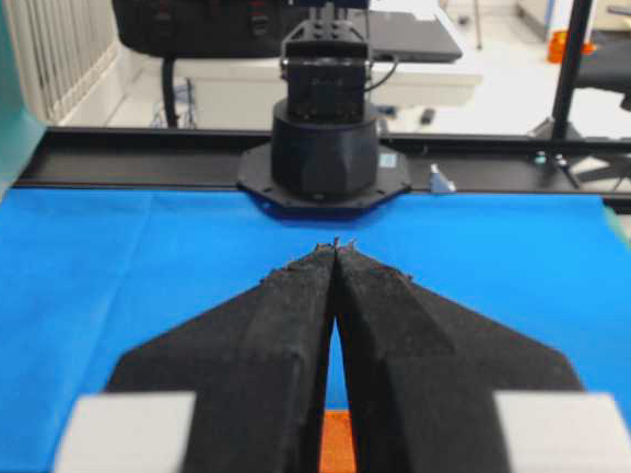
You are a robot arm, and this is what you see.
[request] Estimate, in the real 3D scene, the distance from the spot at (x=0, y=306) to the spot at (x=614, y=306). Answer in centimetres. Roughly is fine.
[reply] 52 centimetres
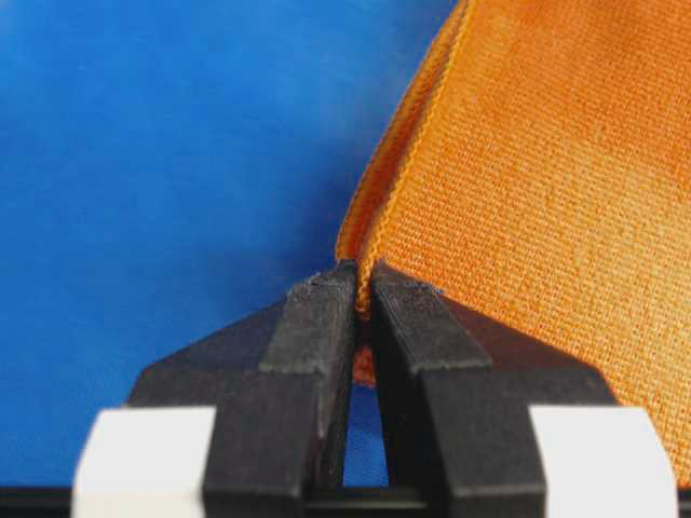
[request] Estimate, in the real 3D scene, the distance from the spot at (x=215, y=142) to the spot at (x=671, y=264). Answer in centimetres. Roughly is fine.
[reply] 13 centimetres
